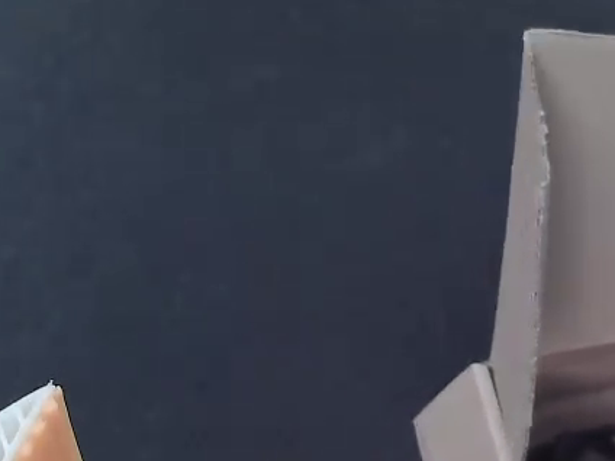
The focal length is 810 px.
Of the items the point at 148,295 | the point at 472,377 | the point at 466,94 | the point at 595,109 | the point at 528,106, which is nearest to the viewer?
the point at 528,106

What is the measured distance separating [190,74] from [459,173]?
0.537 ft

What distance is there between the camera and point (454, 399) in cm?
31.3

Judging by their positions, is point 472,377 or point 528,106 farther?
point 472,377

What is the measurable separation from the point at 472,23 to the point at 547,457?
29.3cm

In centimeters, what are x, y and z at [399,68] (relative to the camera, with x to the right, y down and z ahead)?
(5.5, -9.9, 47.8)

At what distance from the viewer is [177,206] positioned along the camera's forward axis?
1.329 ft

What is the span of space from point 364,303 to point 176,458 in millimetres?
122

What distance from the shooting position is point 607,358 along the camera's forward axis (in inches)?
12.82

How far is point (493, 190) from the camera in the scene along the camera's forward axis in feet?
1.463

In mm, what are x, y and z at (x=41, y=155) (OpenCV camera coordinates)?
(-145, -42, 406)

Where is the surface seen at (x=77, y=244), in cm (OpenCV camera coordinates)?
(-11.6, 0.6, 38.5)

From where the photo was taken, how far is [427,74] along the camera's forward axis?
48.0cm

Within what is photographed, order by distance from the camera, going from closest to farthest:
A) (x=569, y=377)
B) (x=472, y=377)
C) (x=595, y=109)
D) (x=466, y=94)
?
(x=595, y=109), (x=472, y=377), (x=569, y=377), (x=466, y=94)

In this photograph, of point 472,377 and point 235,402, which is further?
point 235,402

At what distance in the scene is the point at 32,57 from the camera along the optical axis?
0.436 meters

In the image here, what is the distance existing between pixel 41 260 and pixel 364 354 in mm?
168

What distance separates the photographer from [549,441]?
366mm

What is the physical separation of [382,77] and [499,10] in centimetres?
11.9

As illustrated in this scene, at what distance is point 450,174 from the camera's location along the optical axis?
445 millimetres

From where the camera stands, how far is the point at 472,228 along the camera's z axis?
43.0cm

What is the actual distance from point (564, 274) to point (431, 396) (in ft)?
0.389

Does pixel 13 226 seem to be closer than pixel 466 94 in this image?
Yes
